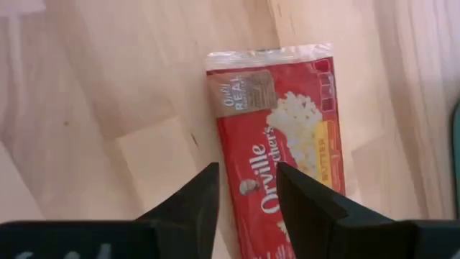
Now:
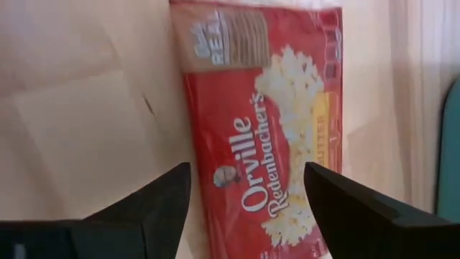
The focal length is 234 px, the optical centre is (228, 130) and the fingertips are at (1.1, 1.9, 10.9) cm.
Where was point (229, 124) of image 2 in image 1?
[249, 150]
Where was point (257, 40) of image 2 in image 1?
[266, 90]
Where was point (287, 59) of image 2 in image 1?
[290, 100]
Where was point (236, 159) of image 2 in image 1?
[256, 174]
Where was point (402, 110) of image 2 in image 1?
[405, 126]
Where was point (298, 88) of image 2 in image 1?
[300, 120]
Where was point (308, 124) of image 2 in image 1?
[311, 146]
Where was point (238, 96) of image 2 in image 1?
[254, 130]
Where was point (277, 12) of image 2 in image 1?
[280, 68]
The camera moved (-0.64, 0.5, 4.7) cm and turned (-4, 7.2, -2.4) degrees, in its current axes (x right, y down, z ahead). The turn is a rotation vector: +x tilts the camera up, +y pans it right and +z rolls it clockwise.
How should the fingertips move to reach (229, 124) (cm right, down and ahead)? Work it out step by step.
In image 1: (249, 150)
Lens distortion: small
Corrected for the turn = (249, 150) rotated by (4, -7.2, 2.4) degrees = (219, 134)
Shift in x = 219 - 229 = -10 px
Pixels from centre = 219 - 228 = -9 px
Depth = (focal length * move right - pixels from centre * move ahead) / shift = (234 * (-0.64) - (-9) * 4.7) / (-10) = (-149.76 - (-42.3)) / (-10) = -107.46 / (-10) = 10.7 cm
Right of the camera = (x - centre x) * depth / focal length = (229 - 228) * 10.7 / 234 = 0.0 cm
Down from the camera = (y - centre y) * depth / focal length = (124 - 130) * 10.7 / 234 = -0.3 cm
Offset = (right, down, depth) - fingertips = (0.0, -0.3, 10.7) - (1.1, 1.9, 10.9) = (-1.1, -2.2, -0.2) cm
Between the fingers? no
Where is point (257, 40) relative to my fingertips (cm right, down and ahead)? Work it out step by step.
In image 1: (266, 90)
Lens distortion: small
Corrected for the turn = (266, 90) rotated by (4, -7.2, 2.4) degrees = (239, 75)
Shift in y = 75 - 40 = 35 px
Pixels from centre = 75 - 130 = -55 px
Depth = (focal length * move down - pixels from centre * move ahead) / shift = (234 * 0.5 - (-55) * 4.7) / 35 = (117 - (-258.5)) / 35 = 375.5 / 35 = 10.7 cm
Right of the camera = (x - centre x) * depth / focal length = (257 - 228) * 10.7 / 234 = 1.3 cm
Down from the camera = (y - centre y) * depth / focal length = (40 - 130) * 10.7 / 234 = -4.1 cm
Offset = (right, down, depth) - fingertips = (1.3, -4.1, 10.7) - (1.1, 1.9, 10.9) = (0.2, -6.0, -0.2) cm
Between the fingers? no
